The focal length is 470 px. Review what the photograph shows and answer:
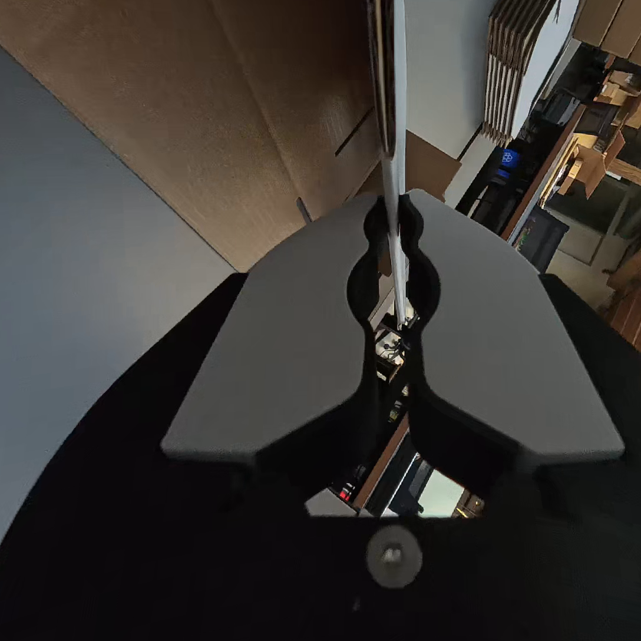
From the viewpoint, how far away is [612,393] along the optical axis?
0.069 m

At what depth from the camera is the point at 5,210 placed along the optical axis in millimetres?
131

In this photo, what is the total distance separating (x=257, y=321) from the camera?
0.291 ft

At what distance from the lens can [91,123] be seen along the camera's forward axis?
0.433 ft

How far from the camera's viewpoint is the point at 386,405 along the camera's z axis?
181.1 cm

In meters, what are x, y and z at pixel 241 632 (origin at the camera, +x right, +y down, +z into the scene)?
(-0.006, 0.028, 0.053)

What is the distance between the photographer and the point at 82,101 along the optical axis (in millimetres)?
126

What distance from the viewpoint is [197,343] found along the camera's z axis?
0.283 feet

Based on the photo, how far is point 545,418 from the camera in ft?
0.223

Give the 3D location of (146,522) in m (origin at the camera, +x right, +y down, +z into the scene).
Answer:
(-0.019, 0.022, 0.066)

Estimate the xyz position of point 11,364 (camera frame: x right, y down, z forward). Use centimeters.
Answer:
(-9.2, 1.0, 16.9)

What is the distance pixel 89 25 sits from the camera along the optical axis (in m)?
0.113
